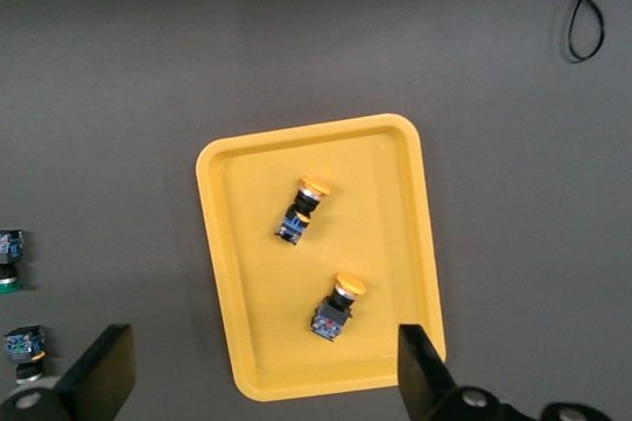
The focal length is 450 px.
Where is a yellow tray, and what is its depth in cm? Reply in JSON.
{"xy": [370, 229], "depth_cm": 56.2}
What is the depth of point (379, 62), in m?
0.539
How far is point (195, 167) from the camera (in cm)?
56.6
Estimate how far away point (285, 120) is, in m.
0.553
